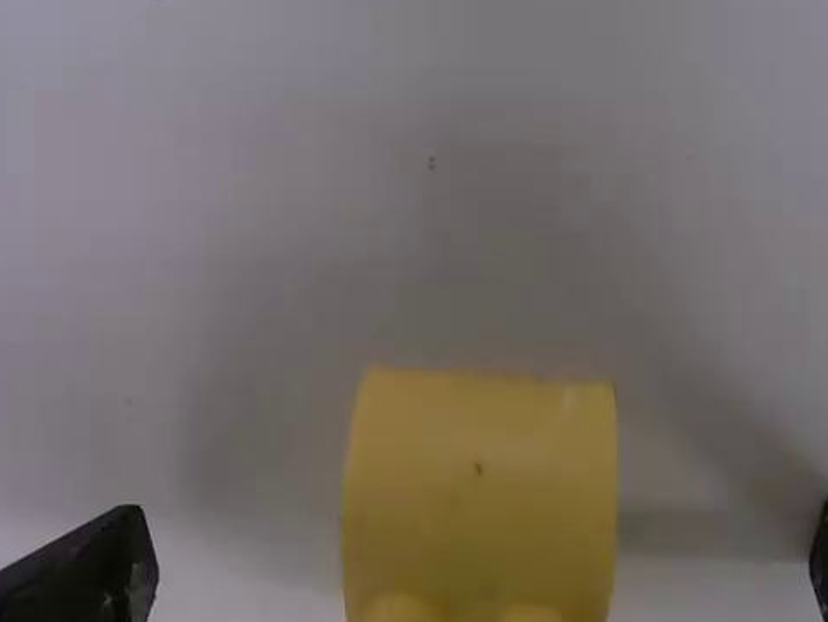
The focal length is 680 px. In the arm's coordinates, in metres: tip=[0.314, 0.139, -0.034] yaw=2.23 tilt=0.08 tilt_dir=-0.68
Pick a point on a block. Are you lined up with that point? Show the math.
Block: pixel (478, 511)
Spot straight below the gripper: (485, 541)
Gap right in the picture ~ 0.001 m
Gap up in the picture ~ 0.017 m
Picture right, in the arm's axes = (cos(yaw), sin(yaw)) = (cos(2.23), sin(2.23)) = (-0.612, 0.790)
Picture up, in the arm's axes = (-sin(yaw), cos(yaw)) = (-0.790, -0.612)
Move = gap right * picture right + gap up * picture up = 0.001 * (-0.612, 0.790) + 0.017 * (-0.790, -0.612) = (-0.014, -0.010) m
Target = tip + move = (0.314, 0.139) + (-0.014, -0.010) = (0.300, 0.129) m
Length of the move = sqrt((-0.014)**2 + (-0.010)**2) = 0.017 m
Lined up (within 0.02 m)? 0.017 < 0.02, so yes
